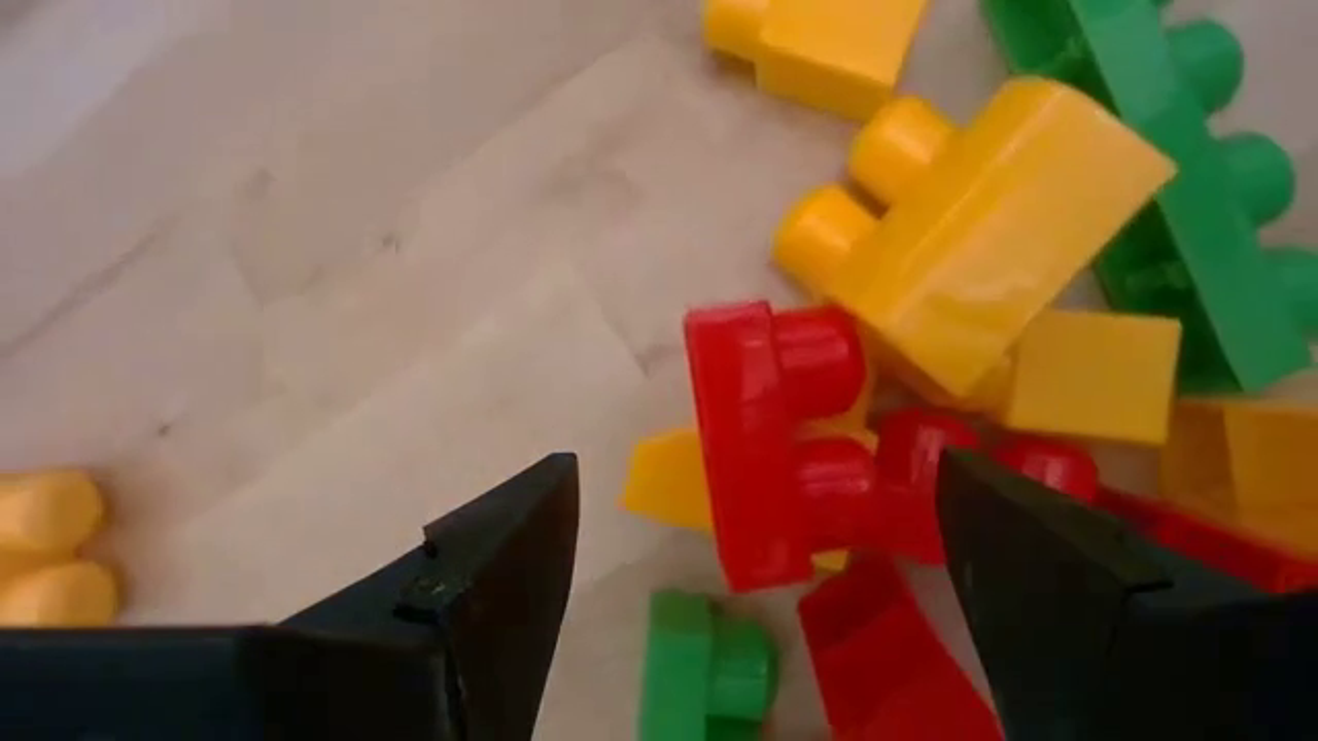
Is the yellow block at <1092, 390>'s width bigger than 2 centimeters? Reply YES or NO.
YES
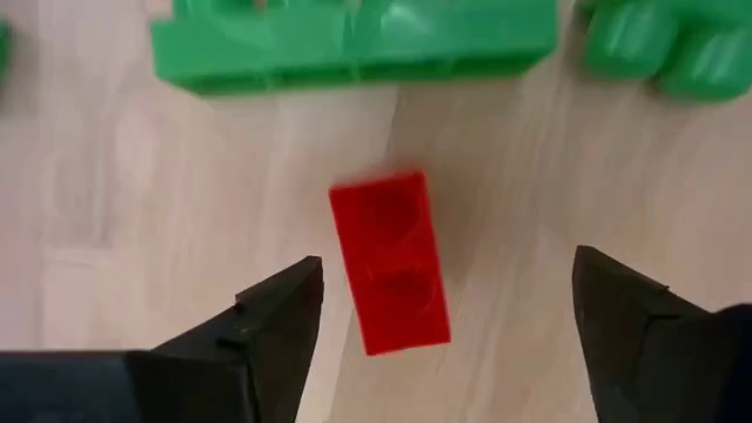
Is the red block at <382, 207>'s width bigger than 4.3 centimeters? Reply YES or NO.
NO
